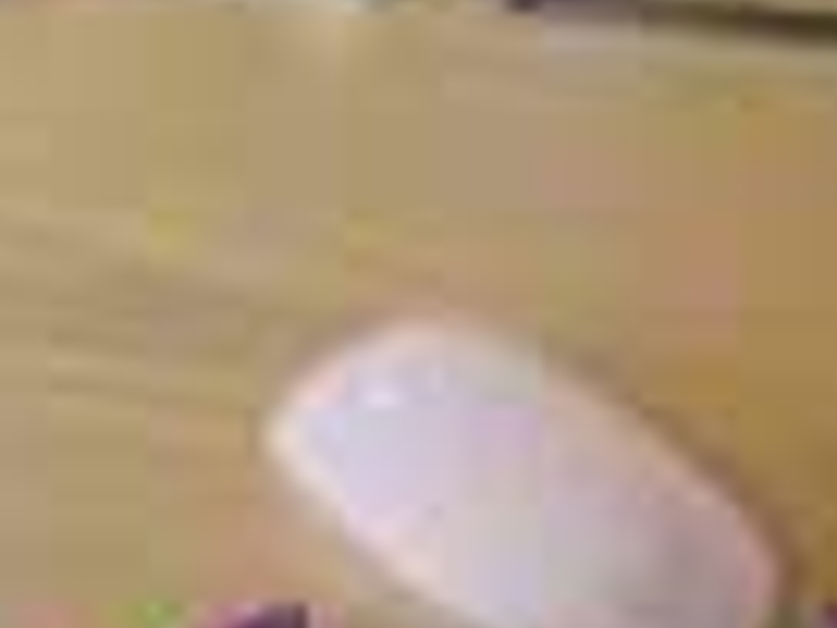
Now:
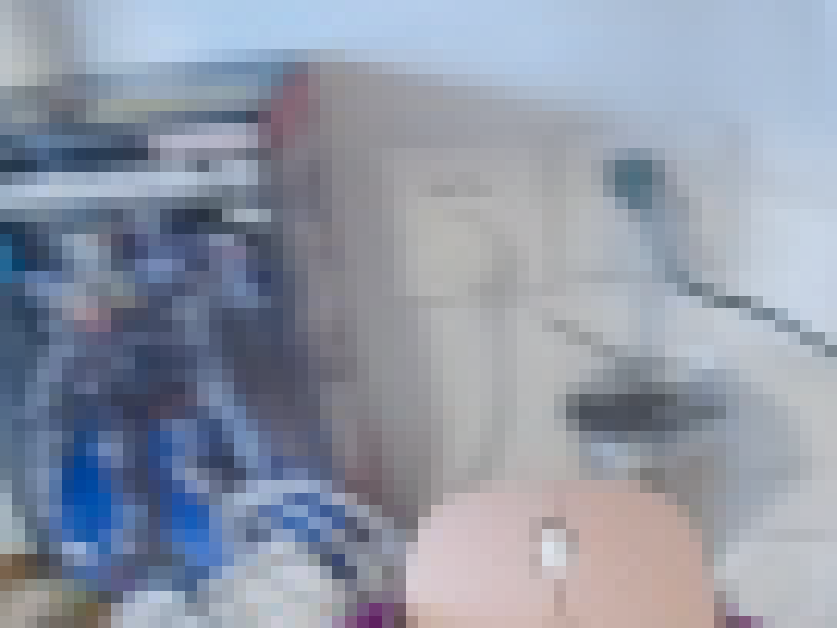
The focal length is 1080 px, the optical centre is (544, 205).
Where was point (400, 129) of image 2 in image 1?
out of view
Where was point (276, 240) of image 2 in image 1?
out of view
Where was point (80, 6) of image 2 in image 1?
out of view
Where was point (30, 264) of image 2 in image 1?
out of view
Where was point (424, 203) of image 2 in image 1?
out of view
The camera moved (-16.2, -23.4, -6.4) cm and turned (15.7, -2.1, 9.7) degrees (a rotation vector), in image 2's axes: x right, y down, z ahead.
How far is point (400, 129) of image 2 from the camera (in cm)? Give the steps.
Same point in image 1: out of view, so can't triangulate
Depth ~ 56.1 cm
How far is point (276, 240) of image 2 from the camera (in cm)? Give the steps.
Same point in image 1: out of view, so can't triangulate
Depth ~ 49.9 cm
